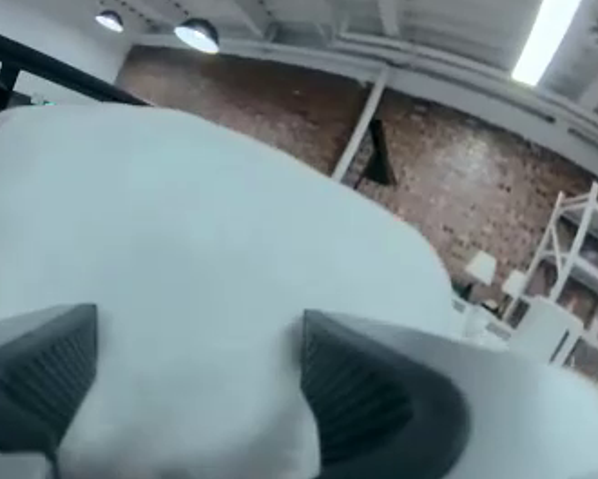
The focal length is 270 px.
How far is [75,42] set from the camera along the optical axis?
3.220 metres

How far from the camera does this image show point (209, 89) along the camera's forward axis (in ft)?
12.402

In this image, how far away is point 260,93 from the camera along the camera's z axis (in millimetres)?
3477

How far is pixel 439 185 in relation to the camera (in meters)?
2.806

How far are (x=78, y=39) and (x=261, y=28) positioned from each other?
3949mm

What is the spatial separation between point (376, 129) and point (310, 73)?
292.1cm

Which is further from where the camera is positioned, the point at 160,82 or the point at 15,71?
the point at 160,82

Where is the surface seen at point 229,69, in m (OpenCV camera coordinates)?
(-0.939, -2.622, 3.657)

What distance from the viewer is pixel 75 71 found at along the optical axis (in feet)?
1.848

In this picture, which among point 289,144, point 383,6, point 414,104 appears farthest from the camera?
point 289,144

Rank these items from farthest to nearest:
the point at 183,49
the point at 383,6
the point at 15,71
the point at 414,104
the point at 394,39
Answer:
the point at 183,49, the point at 414,104, the point at 394,39, the point at 383,6, the point at 15,71

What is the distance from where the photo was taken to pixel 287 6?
2.813 m

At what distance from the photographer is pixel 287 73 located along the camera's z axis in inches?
131.57

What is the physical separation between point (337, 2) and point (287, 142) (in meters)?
1.735

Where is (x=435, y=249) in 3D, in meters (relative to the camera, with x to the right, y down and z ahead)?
(1.346, 0.129, 2.825)

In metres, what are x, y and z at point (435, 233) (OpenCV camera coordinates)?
(1.353, -0.026, 2.825)

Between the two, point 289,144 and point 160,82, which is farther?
point 160,82

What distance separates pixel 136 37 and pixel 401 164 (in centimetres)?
589.0

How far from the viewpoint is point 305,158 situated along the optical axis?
3.279 meters

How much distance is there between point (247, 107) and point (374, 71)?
174.3 cm

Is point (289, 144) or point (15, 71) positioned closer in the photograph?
point (15, 71)

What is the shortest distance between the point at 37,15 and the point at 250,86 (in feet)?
14.457

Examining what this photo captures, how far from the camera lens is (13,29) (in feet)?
6.762
